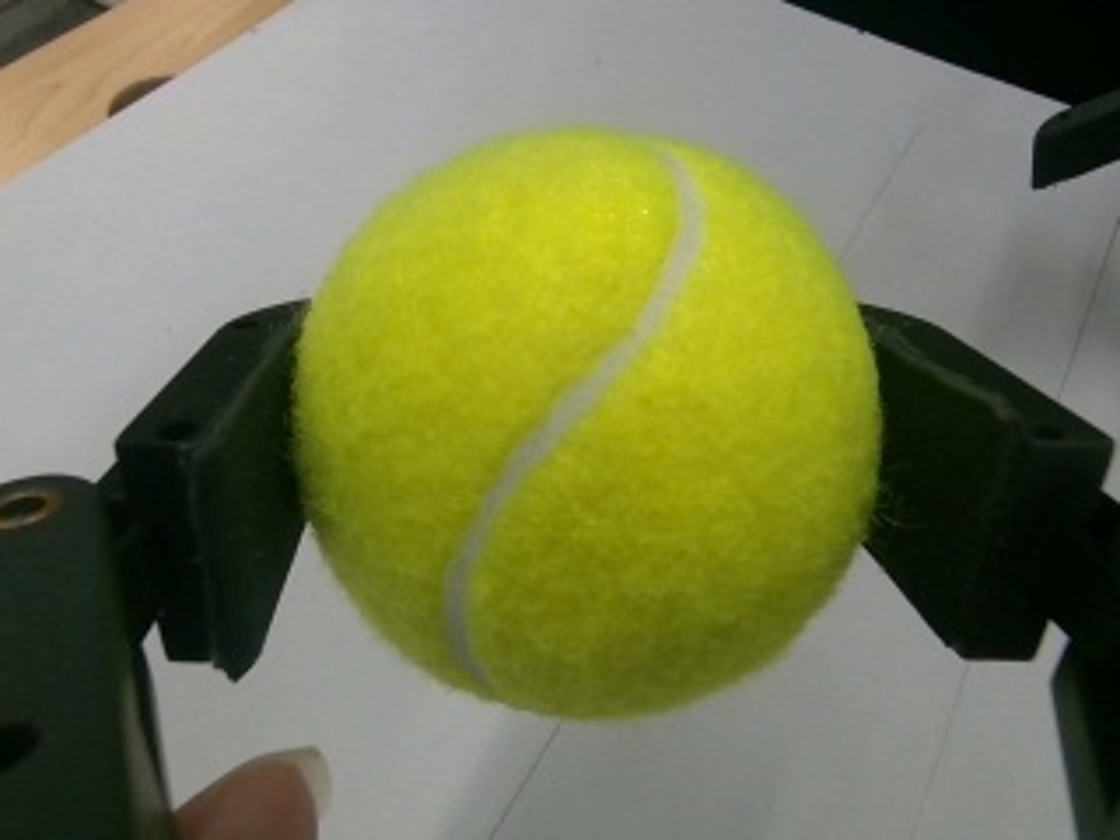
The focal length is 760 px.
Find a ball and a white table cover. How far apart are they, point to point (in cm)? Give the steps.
Ball: at (586, 421), depth ≈ 7.3 cm
White table cover: at (43, 299), depth ≈ 27.6 cm
Gap in the image plane ≈ 18.6 cm
Depth gap = 27.6 - 7.3 = 20.3 cm
Straight-line distance = √(gap in the image plane² + depth gap²) = √(18.6² + 20.3²) = 27.5 cm
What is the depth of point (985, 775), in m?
0.21
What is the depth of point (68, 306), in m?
0.28
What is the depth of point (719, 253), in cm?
7.7
